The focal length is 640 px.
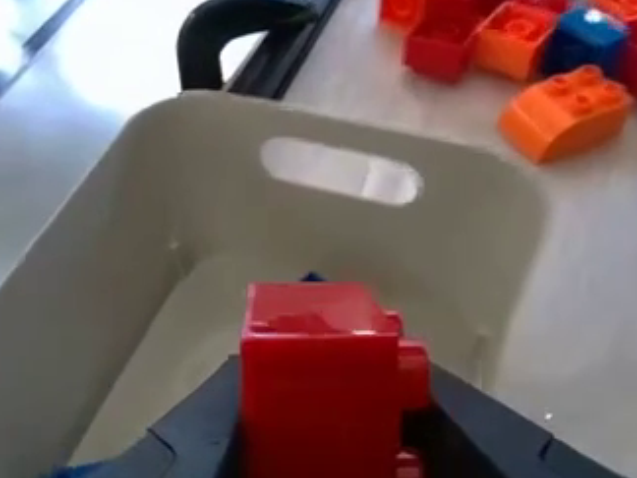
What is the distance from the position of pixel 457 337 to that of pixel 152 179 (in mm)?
129

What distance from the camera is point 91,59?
191.1 centimetres

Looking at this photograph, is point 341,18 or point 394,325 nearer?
point 394,325

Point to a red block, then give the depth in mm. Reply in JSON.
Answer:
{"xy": [323, 419], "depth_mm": 80}

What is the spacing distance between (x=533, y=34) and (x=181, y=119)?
0.205 meters

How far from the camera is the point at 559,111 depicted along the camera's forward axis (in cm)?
30.7

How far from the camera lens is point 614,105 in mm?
310

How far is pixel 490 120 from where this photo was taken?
0.336m

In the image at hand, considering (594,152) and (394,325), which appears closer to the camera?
(394,325)

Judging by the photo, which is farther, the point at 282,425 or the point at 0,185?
the point at 0,185

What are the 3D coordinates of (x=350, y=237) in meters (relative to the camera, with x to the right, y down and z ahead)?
(0.011, 0.000, 0.243)

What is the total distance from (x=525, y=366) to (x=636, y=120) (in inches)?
6.25

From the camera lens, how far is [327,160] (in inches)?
12.77

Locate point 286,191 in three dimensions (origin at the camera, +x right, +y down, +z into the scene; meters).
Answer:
(-0.013, -0.017, 0.238)

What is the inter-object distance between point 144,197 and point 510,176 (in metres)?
0.125

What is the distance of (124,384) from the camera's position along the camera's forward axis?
9.26 inches

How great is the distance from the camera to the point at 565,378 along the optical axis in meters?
0.242

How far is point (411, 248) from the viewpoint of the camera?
23.6 cm
